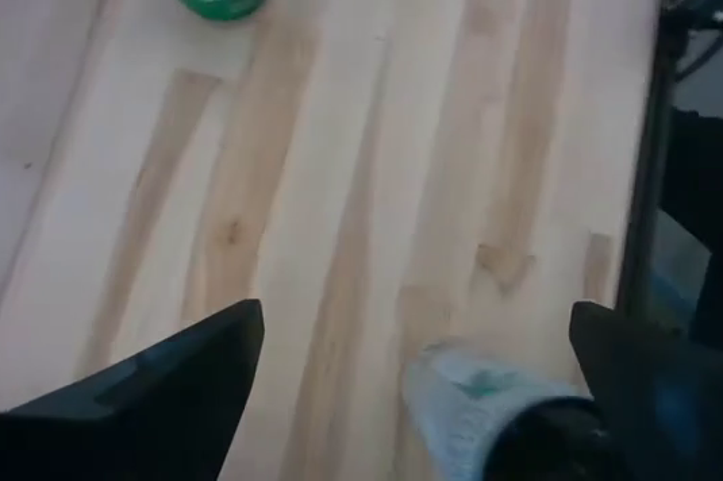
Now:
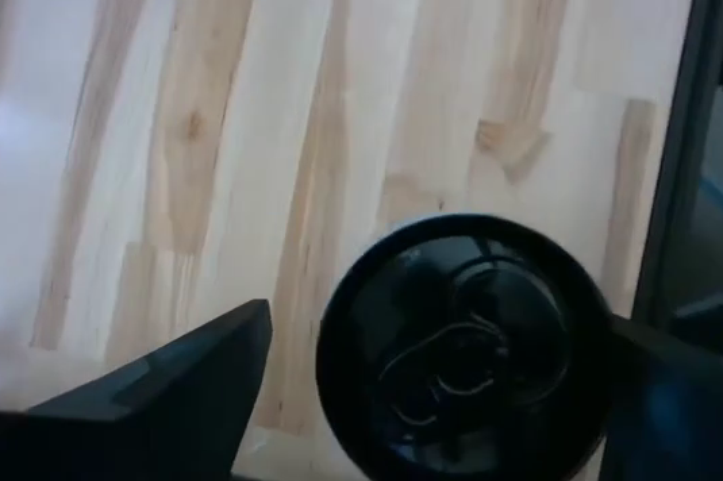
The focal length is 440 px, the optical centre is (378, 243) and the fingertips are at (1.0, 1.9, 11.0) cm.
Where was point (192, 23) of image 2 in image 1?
[239, 144]
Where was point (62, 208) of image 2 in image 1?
[103, 301]
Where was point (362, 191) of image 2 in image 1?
[382, 297]
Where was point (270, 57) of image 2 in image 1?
[307, 177]
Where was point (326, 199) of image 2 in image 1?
[350, 303]
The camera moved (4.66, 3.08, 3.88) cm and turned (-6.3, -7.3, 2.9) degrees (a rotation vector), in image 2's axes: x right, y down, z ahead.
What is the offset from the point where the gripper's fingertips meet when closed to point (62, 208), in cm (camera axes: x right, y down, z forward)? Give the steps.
In image 1: (103, 301)
Lens distortion: small
Without the rotation = (103, 301) rotated by (6.3, 7.3, -2.9) degrees = (179, 261)
Parallax in x = 179 - 62 = 117 px
Pixels from centre = 179 - 378 = -199 px
Depth = (focal length · move right - pixels from centre · move ahead) / parallax = (440 · 4.66 - (-199) · 3.88) / 117 = (2050.4 - (-772.12)) / 117 = 2822.52 / 117 = 24.1 cm
Right of the camera ≈ -17.5 cm
Down from the camera ≈ -1.9 cm
From the fingertips = (right, down, depth) - fingertips = (-17.5, -1.9, 24.1) - (1.0, 1.9, 11.0) = (-18.5, -3.8, 13.1) cm
Between the fingers? no
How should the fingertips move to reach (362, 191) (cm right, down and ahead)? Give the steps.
In image 1: (382, 297)
Lens distortion: small
Without the rotation = (382, 297) rotated by (6.3, 7.3, -2.9) degrees = (440, 247)
Parallax in x = 440 - 362 = 78 px
Pixels from centre = 440 - 378 = 62 px
Depth = (focal length · move right - pixels from centre · move ahead) / parallax = (440 · 4.66 - 62 · 3.88) / 78 = (2050.4 - 240.56) / 78 = 1809.84 / 78 = 23.2 cm
Right of the camera = (x - centre x) · depth / focal length = (362 - 378) · 23.2 / 440 = -0.8 cm
Down from the camera = (y - centre y) · depth / focal length = (191 - 243) · 23.2 / 440 = -2.7 cm
From the fingertips = (right, down, depth) - fingertips = (-0.8, -2.7, 23.2) - (1.0, 1.9, 11.0) = (-1.8, -4.6, 12.2) cm
Between the fingers? no
